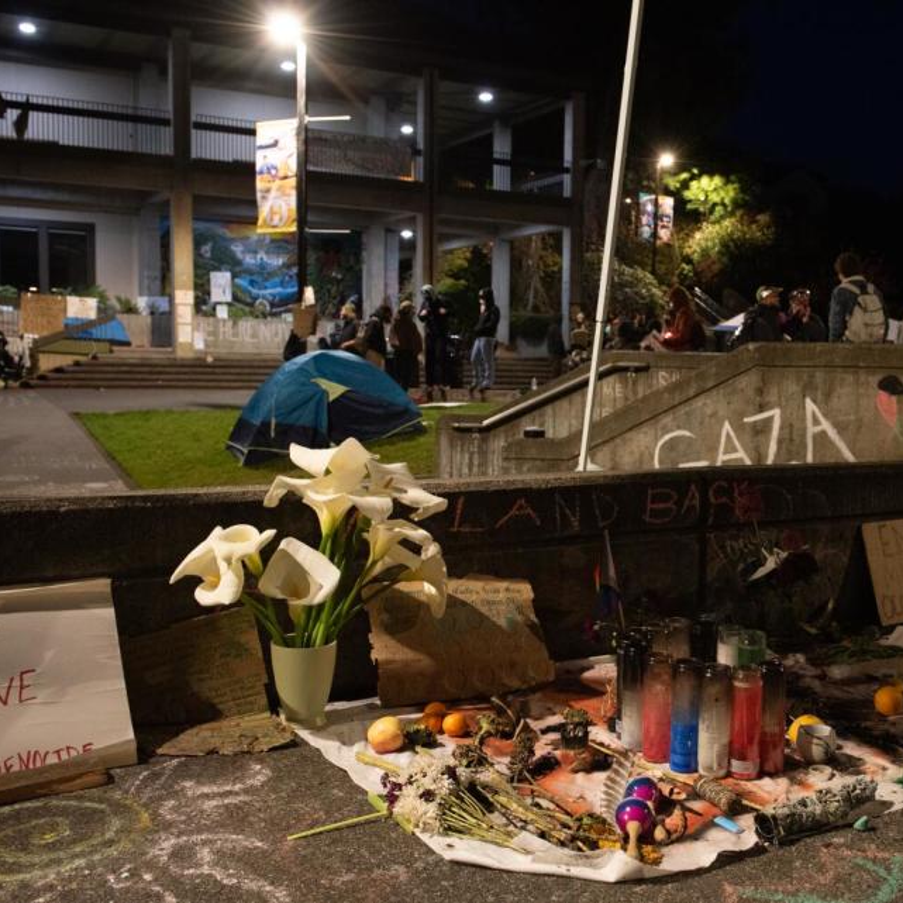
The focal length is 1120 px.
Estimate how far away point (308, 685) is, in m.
4.531
